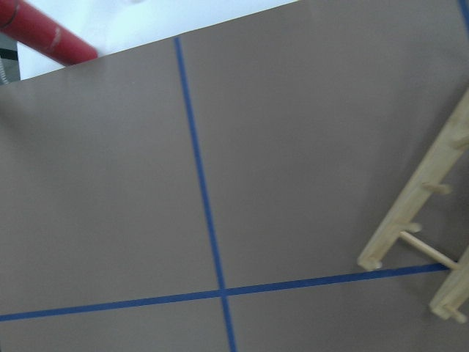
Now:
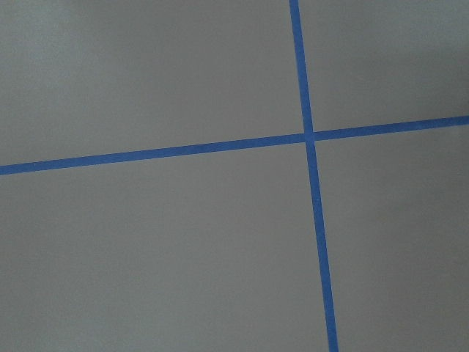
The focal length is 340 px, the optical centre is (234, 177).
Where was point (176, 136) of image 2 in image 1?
[131, 292]
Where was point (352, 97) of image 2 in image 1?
[253, 261]
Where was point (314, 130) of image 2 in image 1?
[226, 287]
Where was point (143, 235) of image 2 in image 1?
out of view
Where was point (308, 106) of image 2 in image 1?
[220, 269]
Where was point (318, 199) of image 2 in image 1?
[232, 341]
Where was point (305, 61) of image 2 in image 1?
[217, 234]
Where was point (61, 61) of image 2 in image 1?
[57, 239]
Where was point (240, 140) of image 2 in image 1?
[174, 295]
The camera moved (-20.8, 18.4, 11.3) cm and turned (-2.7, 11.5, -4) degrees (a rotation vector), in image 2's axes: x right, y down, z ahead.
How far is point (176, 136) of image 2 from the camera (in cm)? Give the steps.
In image 1: (131, 292)
Lens distortion: small
With the camera's turn undone = (131, 292) rotated by (2.7, -11.5, 4) degrees = (45, 273)
Shift in y = 273 - 136 = 137 px
Pixels from centre = 273 - 177 = 96 px
Depth = (focal length * move down - pixels from centre * move ahead) / shift = (340 * 18.4 - 96 * 11.3) / 137 = (6256 - 1084.8) / 137 = 5171.2 / 137 = 37.7 cm
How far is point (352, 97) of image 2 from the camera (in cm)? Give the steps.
In image 1: (253, 261)
Lens distortion: small
With the camera's turn undone = (253, 261) rotated by (2.7, -11.5, 4) degrees = (179, 244)
Shift in x = 179 - 352 = -173 px
Pixels from centre = 179 - 234 = -55 px
Depth = (focal length * move right - pixels from centre * move ahead) / shift = (340 * (-20.8) - (-55) * 11.3) / (-173) = (-7072 - (-621.5)) / (-173) = -6450.5 / (-173) = 37.3 cm
